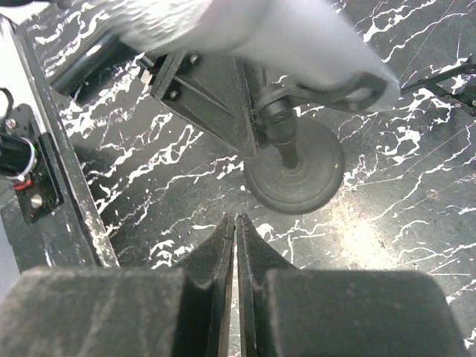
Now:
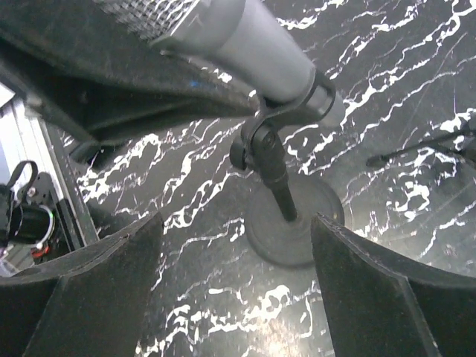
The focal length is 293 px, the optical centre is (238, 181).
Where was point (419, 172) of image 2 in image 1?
[412, 116]
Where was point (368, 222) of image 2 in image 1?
[356, 165]
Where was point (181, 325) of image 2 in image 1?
[165, 258]
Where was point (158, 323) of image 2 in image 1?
[141, 256]
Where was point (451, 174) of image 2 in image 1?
[444, 120]
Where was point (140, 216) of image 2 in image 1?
[126, 153]
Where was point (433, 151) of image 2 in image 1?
[430, 96]
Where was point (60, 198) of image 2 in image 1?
[42, 131]
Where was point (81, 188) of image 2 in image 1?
[64, 122]
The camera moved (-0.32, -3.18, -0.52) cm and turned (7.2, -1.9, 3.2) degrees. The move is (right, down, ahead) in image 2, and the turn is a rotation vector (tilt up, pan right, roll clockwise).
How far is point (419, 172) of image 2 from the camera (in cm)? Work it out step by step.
In image 1: (412, 116)
Lens distortion: small
Corrected for the turn = (412, 116) rotated by (-7.2, 1.9, -3.2) degrees = (418, 143)
Parallax in y = 143 - 172 = -29 px
Pixels from centre = 143 - 181 = -38 px
Depth = (focal length × move down - pixels from centre × move ahead) / parallax = (293 × (-3.18) - (-38) × (-0.52)) / (-29) = (-931.74 - 19.76) / (-29) = -951.5 / (-29) = 32.8 cm
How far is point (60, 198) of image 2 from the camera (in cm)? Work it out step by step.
In image 1: (42, 131)
Lens distortion: small
Corrected for the turn = (42, 131) rotated by (-7.2, 1.9, -3.2) degrees = (56, 179)
Parallax in y = 179 - 198 = -19 px
Pixels from centre = 179 - 181 = -2 px
Depth = (focal length × move down - pixels from centre × move ahead) / parallax = (293 × (-3.18) - (-2) × (-0.52)) / (-19) = (-931.74 - 1.04) / (-19) = -932.78 / (-19) = 49.1 cm
